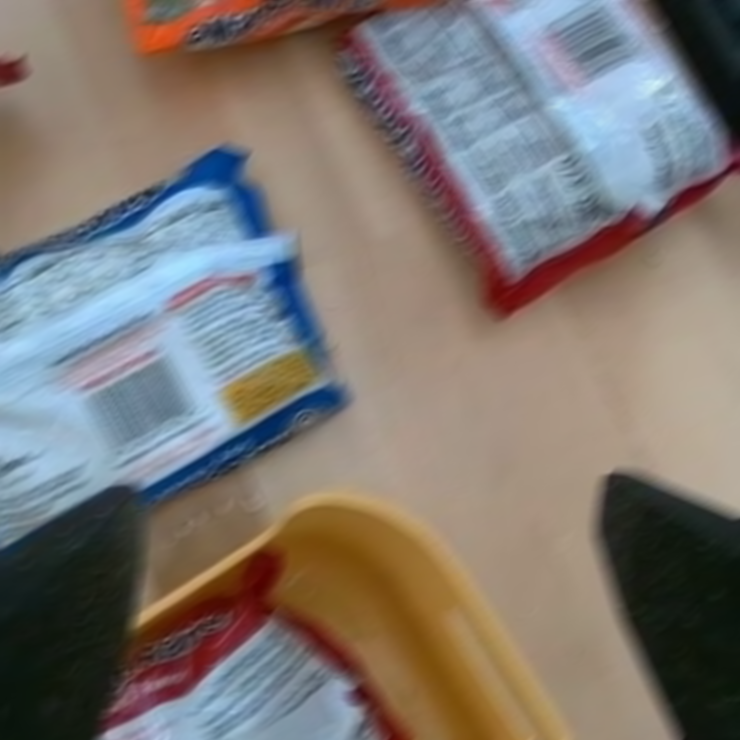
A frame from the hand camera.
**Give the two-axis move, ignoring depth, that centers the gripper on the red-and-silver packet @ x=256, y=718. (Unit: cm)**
Left: 2.2 cm and down: 10.9 cm

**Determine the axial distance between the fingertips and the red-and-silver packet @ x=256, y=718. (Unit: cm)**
About 7.4 cm

